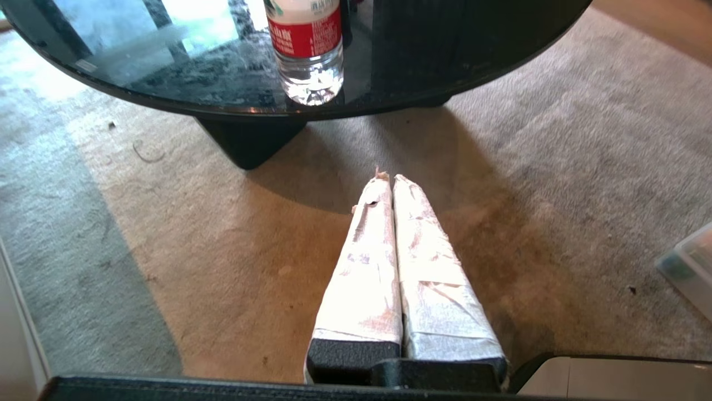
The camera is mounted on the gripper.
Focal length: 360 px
I'd like the distance from the camera to pixel [488, 282]. Report lengths in millimeters. -> The camera is 729 mm from pixel [488, 282].
Straight-line distance, pixel [149, 43] to pixel [286, 250] in millimeters? -> Estimated: 456 mm.
is the camera less than 170 mm away from pixel [149, 43]
Yes or no? -> no
pixel [676, 37] vs pixel [286, 250], which is further away -> It's pixel [676, 37].
